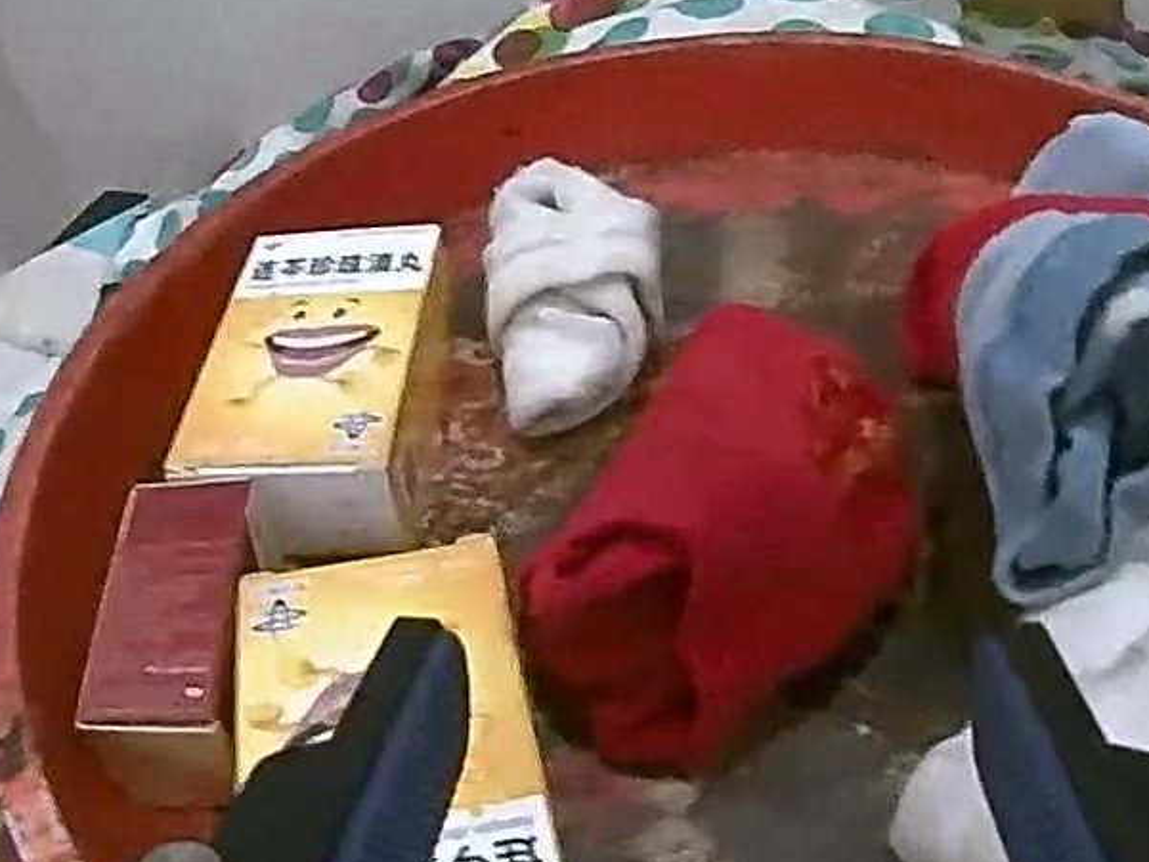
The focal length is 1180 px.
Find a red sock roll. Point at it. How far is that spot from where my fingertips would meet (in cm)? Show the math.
Where the fingertips would meet: at (712, 634), depth ≈ 13.1 cm
Red sock roll: at (750, 522), depth ≈ 18.8 cm
Ahead = object depth - fingertip depth = 18.8 - 13.1 = 5.7 cm
Right of the fingertips ≈ 0.6 cm
Down from the fingertips ≈ -0.3 cm
Straight-line distance = √(ahead² + right² + down²) = √(5.7² + 0.6² + (-0.3)²) = 5.7 cm
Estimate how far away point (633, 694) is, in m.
0.195
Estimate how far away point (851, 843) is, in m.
0.189
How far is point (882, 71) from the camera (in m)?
0.346
